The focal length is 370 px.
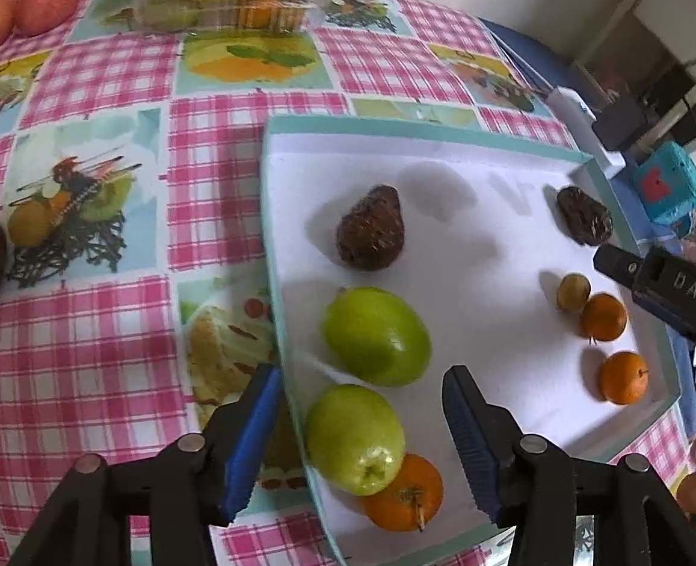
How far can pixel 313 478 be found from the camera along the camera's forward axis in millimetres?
122

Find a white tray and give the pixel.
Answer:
[479, 186]

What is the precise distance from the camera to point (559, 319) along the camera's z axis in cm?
21.4

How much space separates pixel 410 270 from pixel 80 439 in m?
0.187

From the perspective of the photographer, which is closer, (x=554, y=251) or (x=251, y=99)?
(x=251, y=99)

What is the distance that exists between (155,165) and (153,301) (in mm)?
82

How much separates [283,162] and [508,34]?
0.449m

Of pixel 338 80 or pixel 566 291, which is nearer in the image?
pixel 566 291

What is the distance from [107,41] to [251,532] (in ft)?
1.177

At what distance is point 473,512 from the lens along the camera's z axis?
155mm

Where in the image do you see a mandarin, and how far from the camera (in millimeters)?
[403,491], 125 millimeters

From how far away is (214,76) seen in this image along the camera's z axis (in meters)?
0.214

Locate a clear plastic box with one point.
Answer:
(231, 3)

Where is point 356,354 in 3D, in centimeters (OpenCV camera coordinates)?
(0.3, 2.8, 14.1)

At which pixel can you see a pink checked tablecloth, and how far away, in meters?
(99,350), 0.141 meters

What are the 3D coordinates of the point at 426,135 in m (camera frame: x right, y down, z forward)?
(0.049, -0.093, 0.217)

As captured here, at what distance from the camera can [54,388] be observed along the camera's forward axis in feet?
0.414

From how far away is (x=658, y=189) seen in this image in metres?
0.306

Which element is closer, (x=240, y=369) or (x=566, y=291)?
(x=240, y=369)

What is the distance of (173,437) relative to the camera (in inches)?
5.41

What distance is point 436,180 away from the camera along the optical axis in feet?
0.748

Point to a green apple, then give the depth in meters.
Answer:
(355, 438), 0.115 meters
